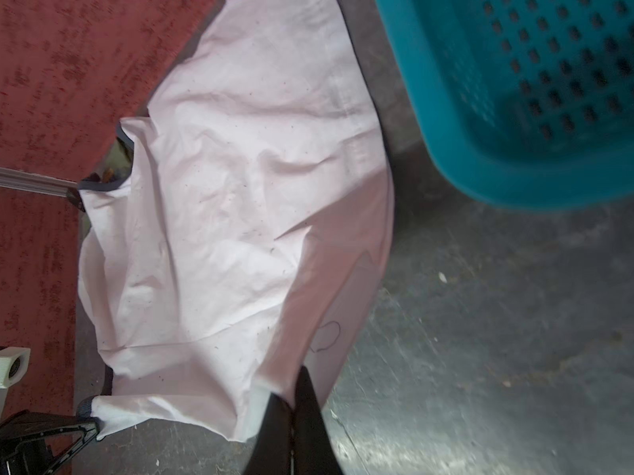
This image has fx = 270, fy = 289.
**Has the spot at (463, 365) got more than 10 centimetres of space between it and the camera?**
yes

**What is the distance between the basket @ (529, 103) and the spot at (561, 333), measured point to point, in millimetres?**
roughly 124 millimetres

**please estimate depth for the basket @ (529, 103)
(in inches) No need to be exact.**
roughly 7 inches

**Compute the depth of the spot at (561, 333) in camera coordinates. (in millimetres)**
roughly 162 millimetres

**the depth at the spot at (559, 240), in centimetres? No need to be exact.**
roughly 17 centimetres

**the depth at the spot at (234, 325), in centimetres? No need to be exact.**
roughly 30 centimetres

